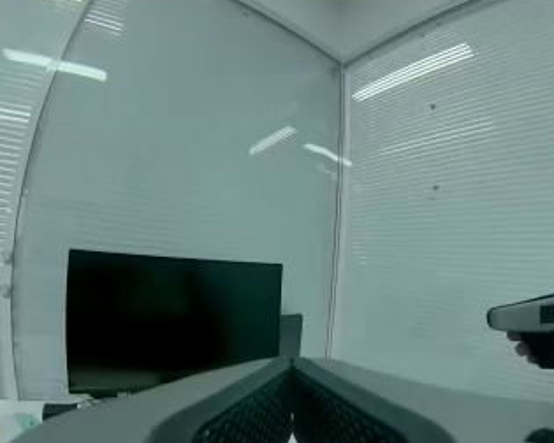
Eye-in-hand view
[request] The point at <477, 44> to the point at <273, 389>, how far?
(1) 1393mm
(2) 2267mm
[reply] 1
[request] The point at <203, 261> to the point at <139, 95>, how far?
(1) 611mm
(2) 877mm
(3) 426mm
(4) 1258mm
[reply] 1
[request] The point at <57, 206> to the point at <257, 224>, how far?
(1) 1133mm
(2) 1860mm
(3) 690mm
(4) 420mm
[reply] 3
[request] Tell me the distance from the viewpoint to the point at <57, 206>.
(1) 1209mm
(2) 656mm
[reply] 2
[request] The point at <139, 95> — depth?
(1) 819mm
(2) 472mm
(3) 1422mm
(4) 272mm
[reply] 1
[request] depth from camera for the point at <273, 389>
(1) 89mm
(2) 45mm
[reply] 1
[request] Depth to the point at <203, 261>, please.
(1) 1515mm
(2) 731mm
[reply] 2
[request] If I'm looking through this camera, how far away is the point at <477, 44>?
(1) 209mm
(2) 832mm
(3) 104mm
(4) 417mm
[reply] 2
